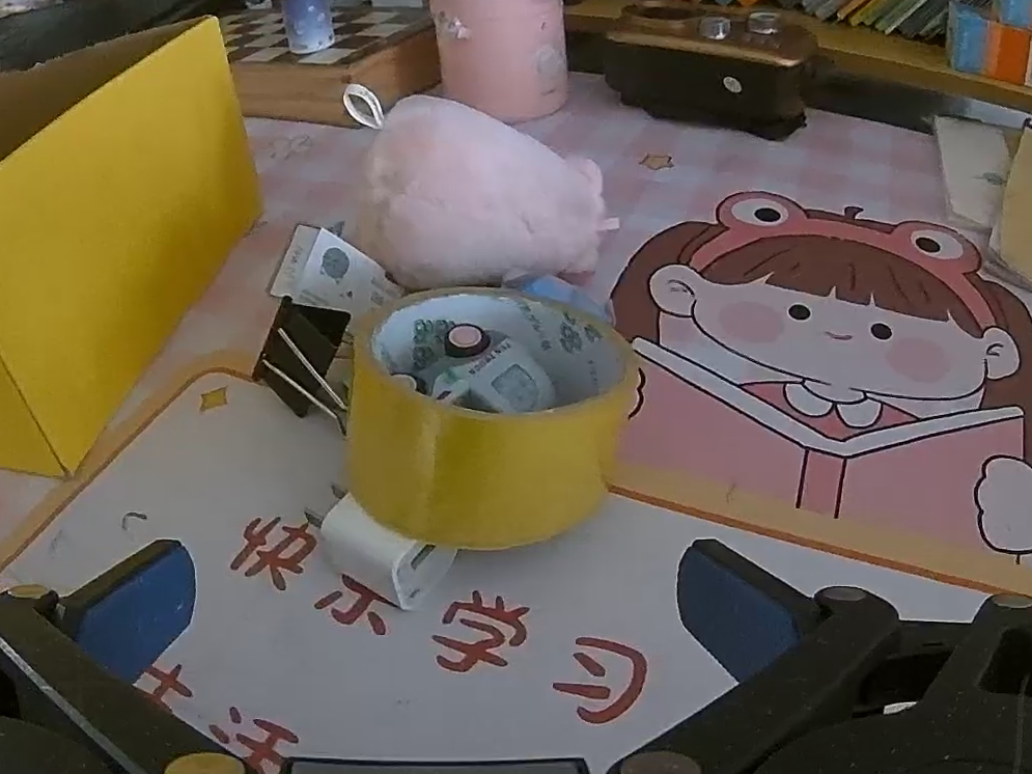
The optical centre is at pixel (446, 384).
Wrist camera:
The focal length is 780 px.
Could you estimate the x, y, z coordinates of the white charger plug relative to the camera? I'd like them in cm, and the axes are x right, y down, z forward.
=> -1.2, 5.4, 20.8
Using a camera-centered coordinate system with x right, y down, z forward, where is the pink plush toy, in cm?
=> 1.5, -5.8, 28.7
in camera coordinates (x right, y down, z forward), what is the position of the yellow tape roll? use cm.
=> 1.3, 1.5, 19.1
